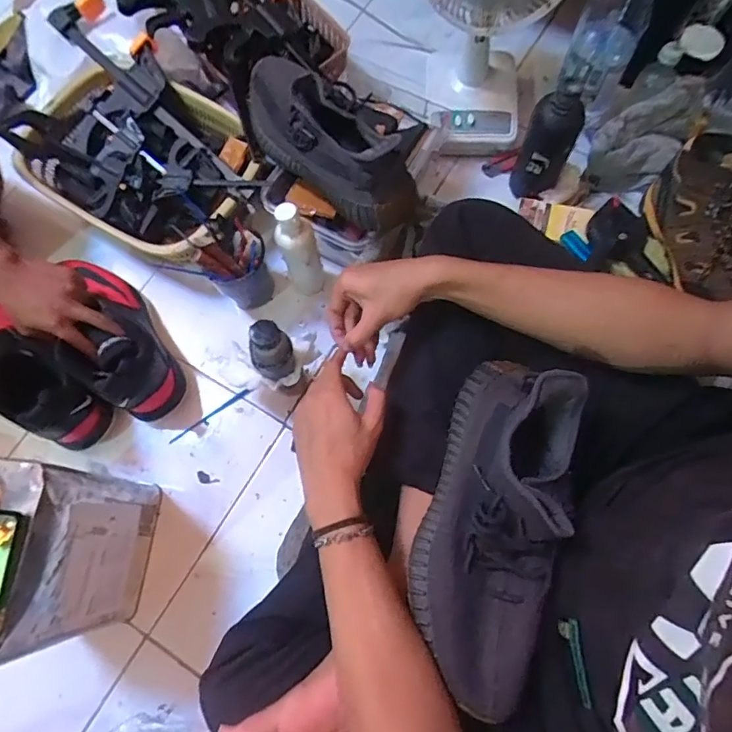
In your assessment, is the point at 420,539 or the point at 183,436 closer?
the point at 420,539

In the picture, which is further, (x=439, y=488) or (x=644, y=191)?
(x=644, y=191)

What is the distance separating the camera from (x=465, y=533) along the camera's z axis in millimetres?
435

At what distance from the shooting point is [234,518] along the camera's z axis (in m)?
0.645

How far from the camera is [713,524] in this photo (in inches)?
14.33

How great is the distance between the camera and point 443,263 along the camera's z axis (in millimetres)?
488

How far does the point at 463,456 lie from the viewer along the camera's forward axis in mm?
470

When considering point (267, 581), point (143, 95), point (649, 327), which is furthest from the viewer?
point (143, 95)

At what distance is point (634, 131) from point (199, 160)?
616 mm

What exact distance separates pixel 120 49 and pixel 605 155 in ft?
2.372

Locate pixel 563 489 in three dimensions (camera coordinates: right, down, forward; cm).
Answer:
(17.0, 10.6, 43.3)

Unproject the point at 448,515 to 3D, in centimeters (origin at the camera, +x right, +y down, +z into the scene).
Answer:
(7.5, 13.5, 45.4)

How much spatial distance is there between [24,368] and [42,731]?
1.412ft

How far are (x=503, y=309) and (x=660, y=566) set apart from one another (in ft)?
0.820

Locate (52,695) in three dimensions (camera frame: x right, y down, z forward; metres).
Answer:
(-0.385, 0.404, 0.617)

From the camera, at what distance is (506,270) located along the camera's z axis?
48.4 cm

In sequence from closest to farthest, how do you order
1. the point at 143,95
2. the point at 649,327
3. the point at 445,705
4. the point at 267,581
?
the point at 445,705 → the point at 649,327 → the point at 267,581 → the point at 143,95

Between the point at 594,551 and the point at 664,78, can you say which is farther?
the point at 664,78

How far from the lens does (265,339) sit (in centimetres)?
52.2

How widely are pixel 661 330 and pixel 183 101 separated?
2.302 feet

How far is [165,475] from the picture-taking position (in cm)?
66.1

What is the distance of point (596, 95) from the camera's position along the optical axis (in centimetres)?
76.1

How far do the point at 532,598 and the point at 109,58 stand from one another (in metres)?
0.889
